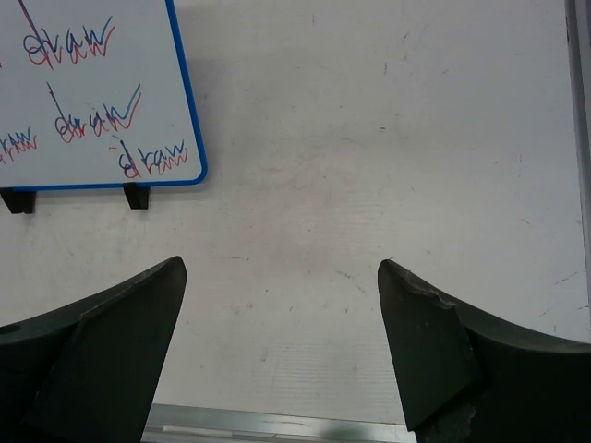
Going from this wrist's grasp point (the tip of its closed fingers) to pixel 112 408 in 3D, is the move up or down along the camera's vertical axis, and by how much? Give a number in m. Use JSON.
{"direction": "down", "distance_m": 0.031}

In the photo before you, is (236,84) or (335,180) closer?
(335,180)

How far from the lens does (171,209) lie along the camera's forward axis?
408mm

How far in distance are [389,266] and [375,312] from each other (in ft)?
0.791

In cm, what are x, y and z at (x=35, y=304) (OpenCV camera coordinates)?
(-30.0, 8.9, 41.3)

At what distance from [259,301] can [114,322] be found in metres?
0.294

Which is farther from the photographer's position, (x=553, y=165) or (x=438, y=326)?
(x=553, y=165)

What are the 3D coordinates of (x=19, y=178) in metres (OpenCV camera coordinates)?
(-0.309, -0.054, 0.400)

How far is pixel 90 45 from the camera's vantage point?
32.2 centimetres

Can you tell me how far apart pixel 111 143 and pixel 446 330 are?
1.241 feet

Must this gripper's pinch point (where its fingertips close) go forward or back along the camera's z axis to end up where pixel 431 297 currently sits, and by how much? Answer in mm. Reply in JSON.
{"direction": "back", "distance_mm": 45}

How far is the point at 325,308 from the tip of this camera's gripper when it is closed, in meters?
0.236

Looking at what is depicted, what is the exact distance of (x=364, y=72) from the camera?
1.325 ft

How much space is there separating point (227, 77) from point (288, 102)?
0.081 m

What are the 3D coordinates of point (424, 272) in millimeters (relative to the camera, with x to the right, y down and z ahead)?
(130, 46, 366)

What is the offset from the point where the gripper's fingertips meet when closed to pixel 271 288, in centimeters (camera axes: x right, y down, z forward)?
(-1.9, 4.8, 23.3)

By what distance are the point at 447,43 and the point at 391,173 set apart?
16.1 cm

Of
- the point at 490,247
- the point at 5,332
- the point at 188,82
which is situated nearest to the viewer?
the point at 5,332

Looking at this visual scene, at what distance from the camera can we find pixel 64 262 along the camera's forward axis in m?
0.416

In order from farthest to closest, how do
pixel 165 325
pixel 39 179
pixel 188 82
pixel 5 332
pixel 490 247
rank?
pixel 39 179, pixel 490 247, pixel 188 82, pixel 165 325, pixel 5 332

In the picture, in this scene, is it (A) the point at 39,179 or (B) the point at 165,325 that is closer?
(B) the point at 165,325

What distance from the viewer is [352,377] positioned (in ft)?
1.182

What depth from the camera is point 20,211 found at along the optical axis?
413mm

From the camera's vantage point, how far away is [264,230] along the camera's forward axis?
392mm

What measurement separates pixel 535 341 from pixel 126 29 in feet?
1.206

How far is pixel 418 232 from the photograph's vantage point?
1.221 ft

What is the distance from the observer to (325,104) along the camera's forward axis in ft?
1.326
